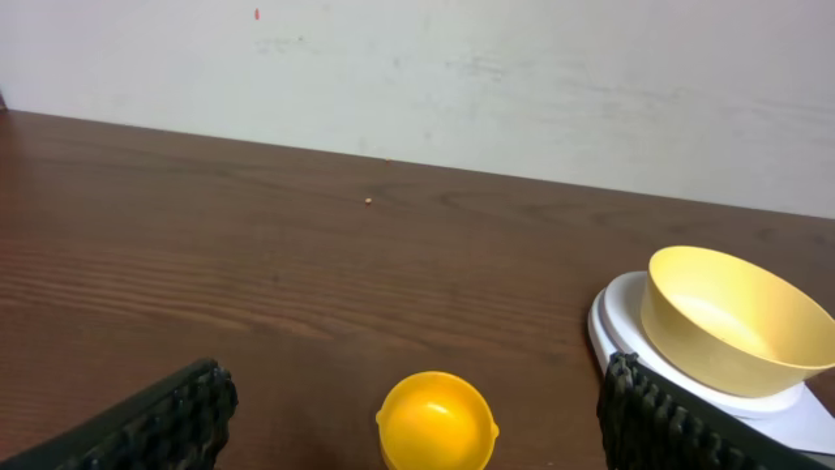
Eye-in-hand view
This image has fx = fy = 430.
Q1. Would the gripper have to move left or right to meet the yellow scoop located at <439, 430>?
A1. For the yellow scoop located at <439, 430>, it's right.

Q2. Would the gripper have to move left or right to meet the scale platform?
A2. For the scale platform, it's right.

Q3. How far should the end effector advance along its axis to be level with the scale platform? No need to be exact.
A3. I'd say 0.13 m.

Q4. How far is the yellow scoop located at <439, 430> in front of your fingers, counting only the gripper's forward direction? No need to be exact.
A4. The yellow scoop located at <439, 430> is 0.11 m ahead.

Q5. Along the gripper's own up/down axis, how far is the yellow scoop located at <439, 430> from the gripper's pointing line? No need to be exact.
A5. Shift 0.15 m down to line up.

